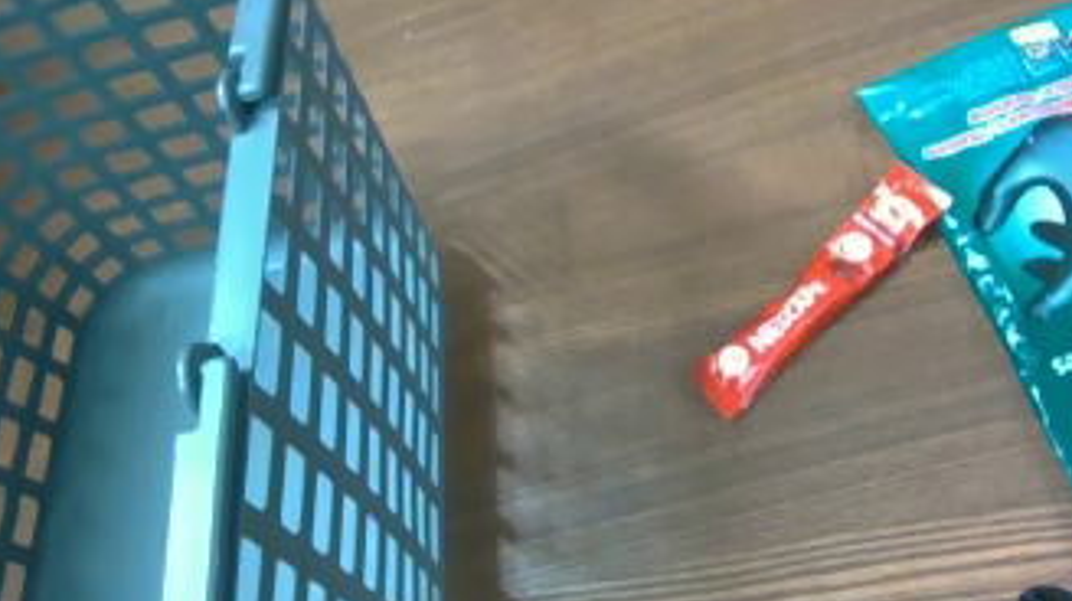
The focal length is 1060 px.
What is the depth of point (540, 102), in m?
0.656
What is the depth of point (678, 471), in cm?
50.9
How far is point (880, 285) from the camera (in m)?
0.522
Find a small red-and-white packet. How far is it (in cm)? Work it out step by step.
Pixel: (871, 243)
Endpoints: (710, 398), (927, 181)
Apparent span = √((927 - 710)² + (398 - 181)²) = 307 px
Physical span ≈ 15.3 cm
Depth = focal length × physical span / apparent span = 1060 × 15.3 / 307 = 52.8 cm
